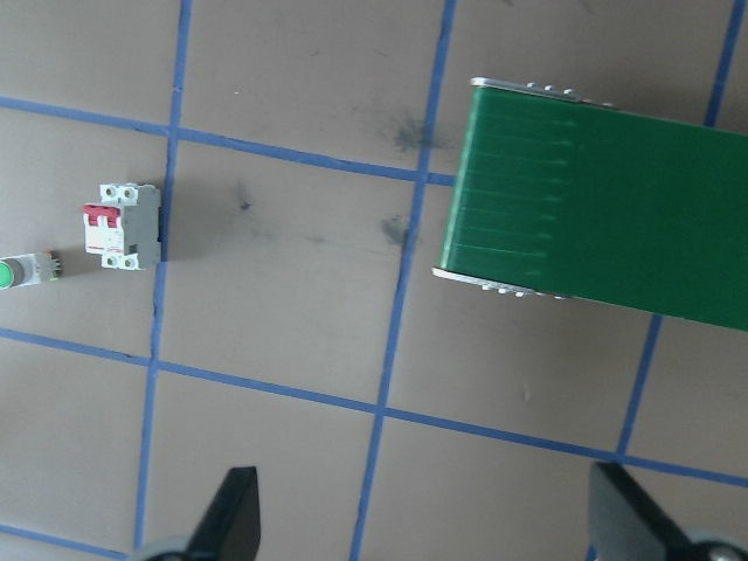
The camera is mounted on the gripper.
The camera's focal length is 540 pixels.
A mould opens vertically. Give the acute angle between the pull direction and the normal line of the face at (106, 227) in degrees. 9
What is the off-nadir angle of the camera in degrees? 12
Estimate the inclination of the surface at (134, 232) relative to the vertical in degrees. 2
